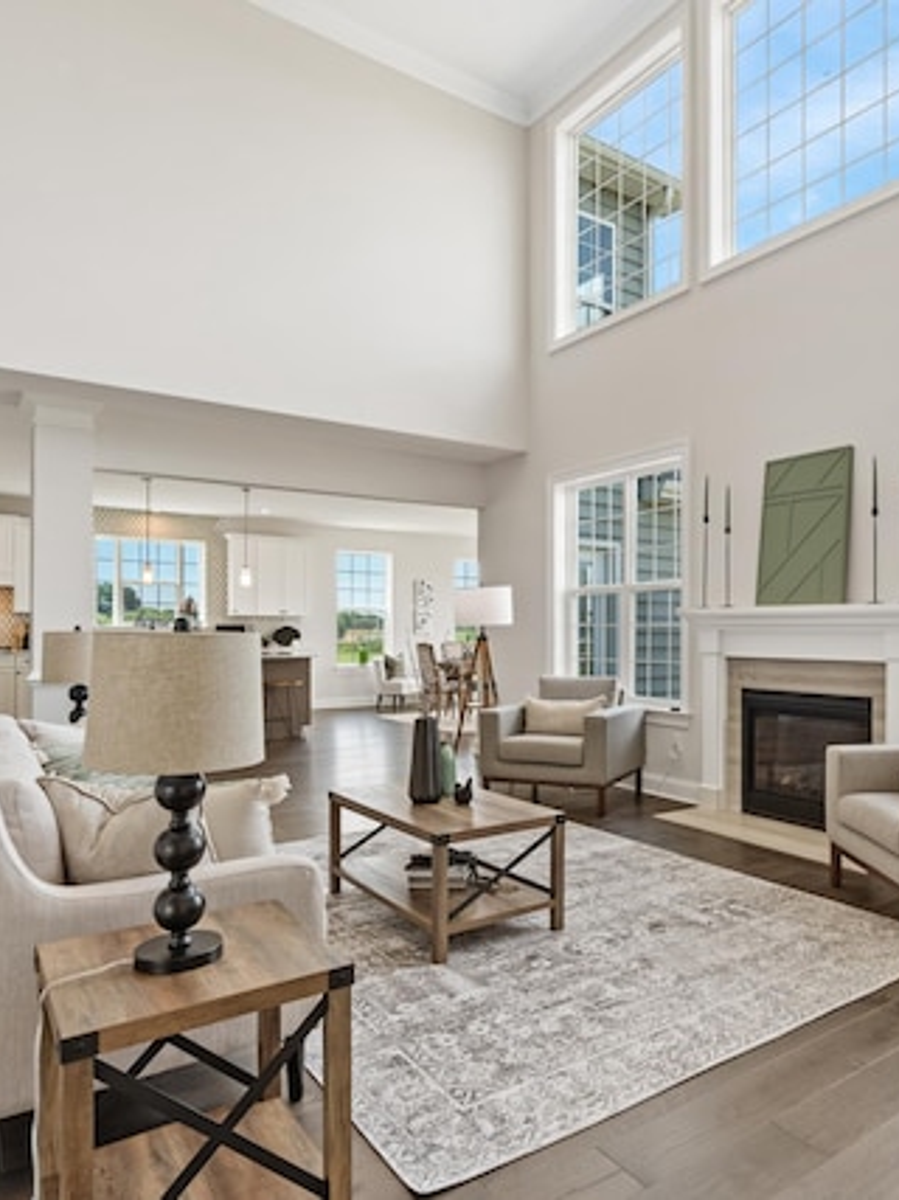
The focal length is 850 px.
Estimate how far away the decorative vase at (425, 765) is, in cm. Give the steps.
Edge pixels: (425, 714), (425, 805)
Physical size: about 37.6 cm
Size in pixels = 805 - 714 = 91 px
Depth = focal length * physical size / size in pixels = 850 * 37.6 / 91 = 351.2 cm
